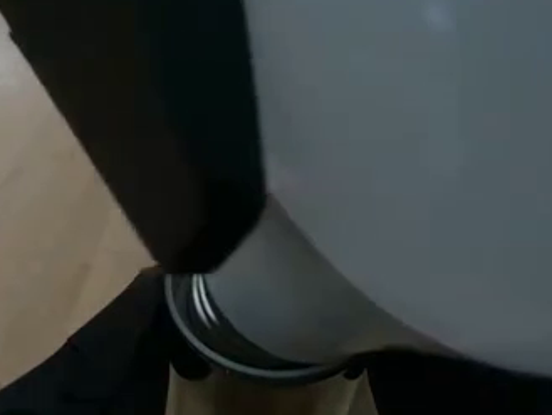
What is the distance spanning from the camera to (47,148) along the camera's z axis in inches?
9.01

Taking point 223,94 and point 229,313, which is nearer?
point 223,94

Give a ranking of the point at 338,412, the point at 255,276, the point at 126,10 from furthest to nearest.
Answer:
the point at 338,412
the point at 255,276
the point at 126,10

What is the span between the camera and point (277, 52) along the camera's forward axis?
5.3 cm

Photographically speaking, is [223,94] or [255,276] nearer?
[223,94]

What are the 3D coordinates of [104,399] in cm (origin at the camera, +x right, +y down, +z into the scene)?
(-1.9, 2.1, 5.9)

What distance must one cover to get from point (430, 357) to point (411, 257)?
29mm

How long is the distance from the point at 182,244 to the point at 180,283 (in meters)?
0.04

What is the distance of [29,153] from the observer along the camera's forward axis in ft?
0.74

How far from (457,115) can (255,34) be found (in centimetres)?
2.0

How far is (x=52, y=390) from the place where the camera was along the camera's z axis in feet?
0.20

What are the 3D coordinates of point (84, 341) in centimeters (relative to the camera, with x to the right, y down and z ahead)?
(-2.7, 1.9, 7.3)

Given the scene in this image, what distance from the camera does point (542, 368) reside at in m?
0.06

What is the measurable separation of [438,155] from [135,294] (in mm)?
59

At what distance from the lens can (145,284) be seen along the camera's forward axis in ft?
0.32

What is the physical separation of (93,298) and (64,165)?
71mm

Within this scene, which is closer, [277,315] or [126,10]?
[126,10]

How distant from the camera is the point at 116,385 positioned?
6.2cm

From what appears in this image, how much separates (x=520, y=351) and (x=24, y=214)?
0.19 meters

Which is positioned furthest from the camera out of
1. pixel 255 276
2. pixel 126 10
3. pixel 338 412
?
pixel 338 412

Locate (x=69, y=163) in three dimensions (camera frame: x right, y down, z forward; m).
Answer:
(-0.088, -0.019, 0.224)

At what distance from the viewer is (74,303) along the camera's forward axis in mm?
176

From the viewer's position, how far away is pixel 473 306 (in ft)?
0.19
